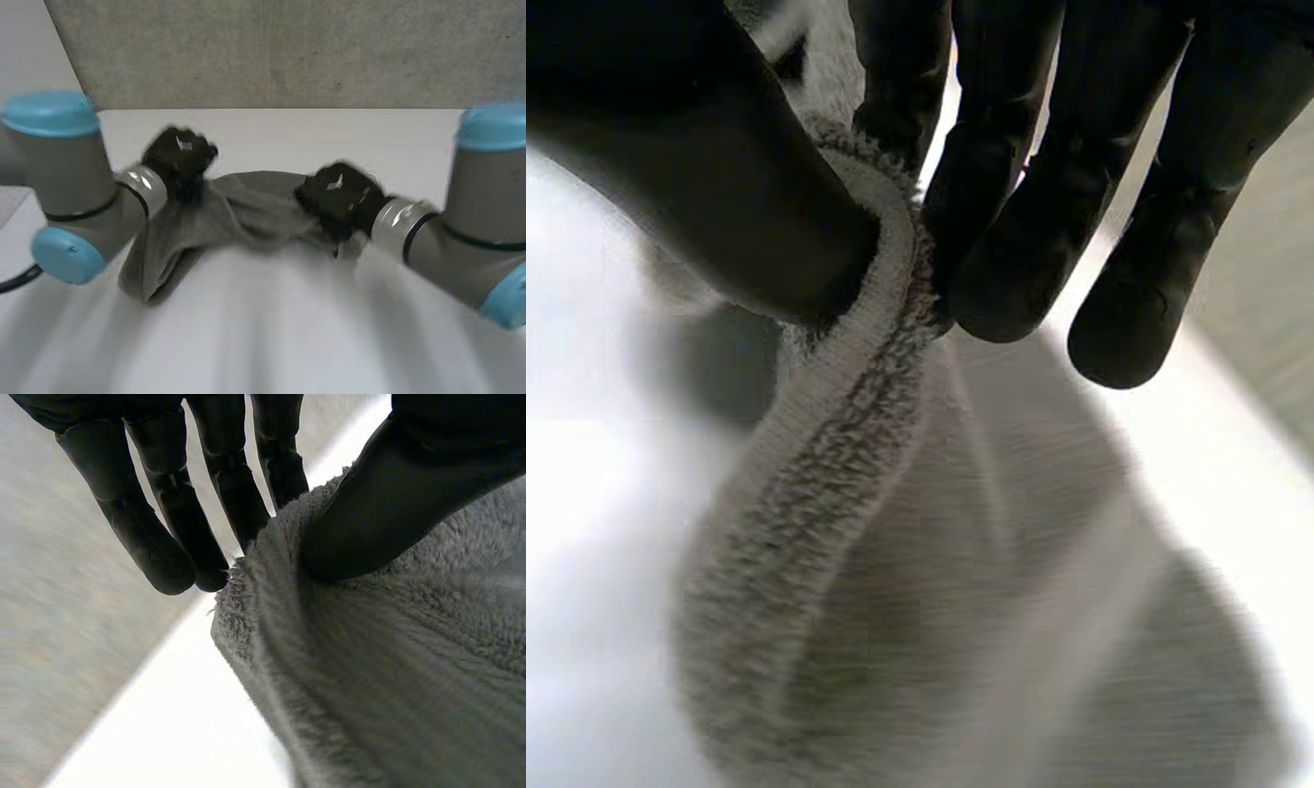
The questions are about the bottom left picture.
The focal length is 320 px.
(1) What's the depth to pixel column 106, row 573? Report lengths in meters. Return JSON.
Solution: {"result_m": 0.556}
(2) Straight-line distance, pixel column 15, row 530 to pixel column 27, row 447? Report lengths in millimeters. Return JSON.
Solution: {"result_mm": 128}
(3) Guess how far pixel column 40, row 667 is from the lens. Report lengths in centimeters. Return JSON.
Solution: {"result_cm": 51.6}
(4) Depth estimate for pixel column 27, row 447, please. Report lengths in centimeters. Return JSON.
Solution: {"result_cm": 48.3}
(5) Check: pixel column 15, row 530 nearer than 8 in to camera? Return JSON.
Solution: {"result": false}
